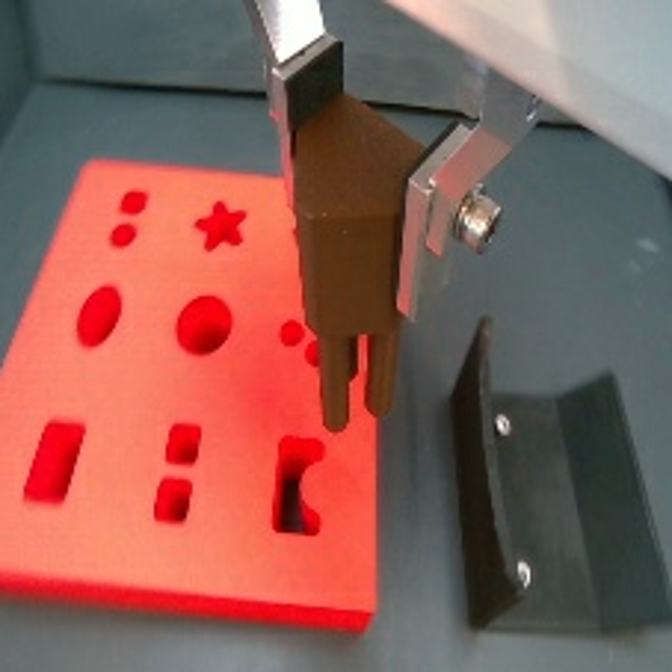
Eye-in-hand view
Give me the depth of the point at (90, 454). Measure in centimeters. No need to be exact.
26 cm

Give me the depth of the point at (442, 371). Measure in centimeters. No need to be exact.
35 cm

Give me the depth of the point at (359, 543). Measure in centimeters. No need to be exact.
24 cm

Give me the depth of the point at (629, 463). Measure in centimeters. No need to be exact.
29 cm

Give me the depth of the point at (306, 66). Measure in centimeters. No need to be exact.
13 cm

